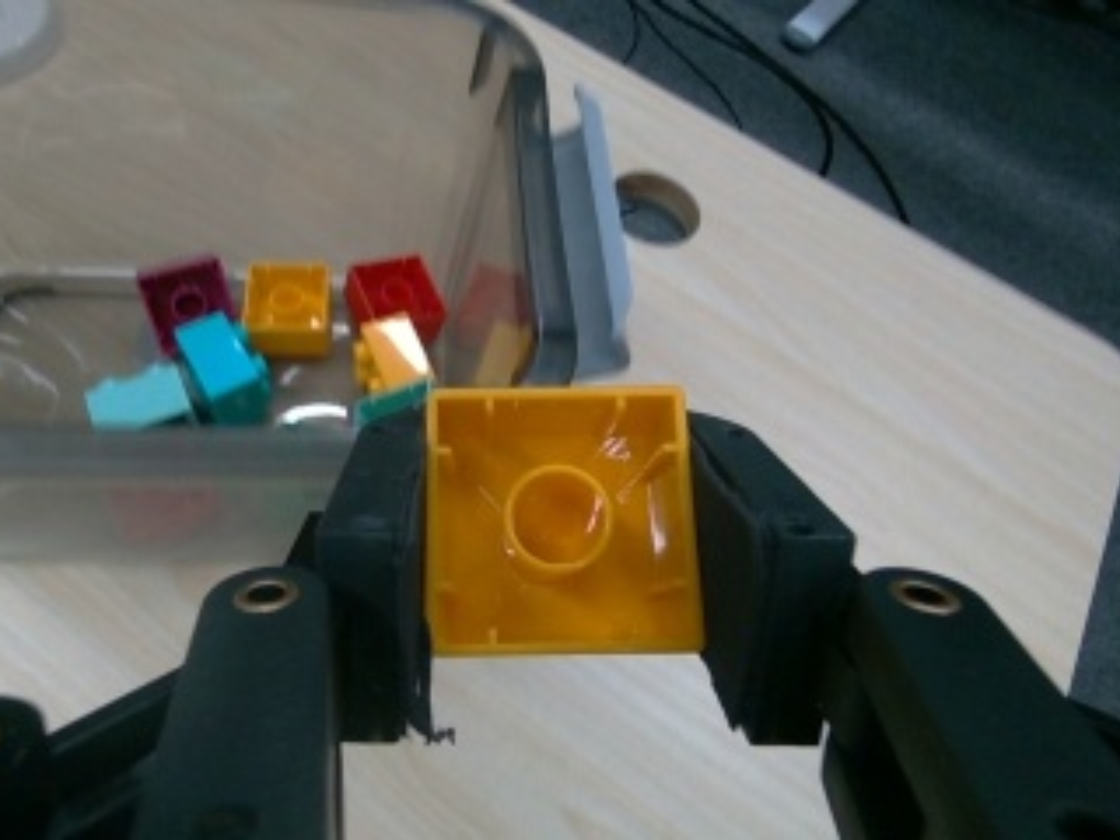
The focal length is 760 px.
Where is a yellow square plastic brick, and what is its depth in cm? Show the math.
Pixel: (561, 519)
Edges: (560, 390), (564, 653)
Span in pixels = sqrt((564 - 560)^2 + (653 - 390)^2) = 263 px
True span ≈ 2.9 cm
Depth = focal length * true span / span in pixels = 760 * 2.9 / 263 = 8.4 cm
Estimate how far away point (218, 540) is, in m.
0.245
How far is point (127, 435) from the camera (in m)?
0.154
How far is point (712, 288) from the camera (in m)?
0.368
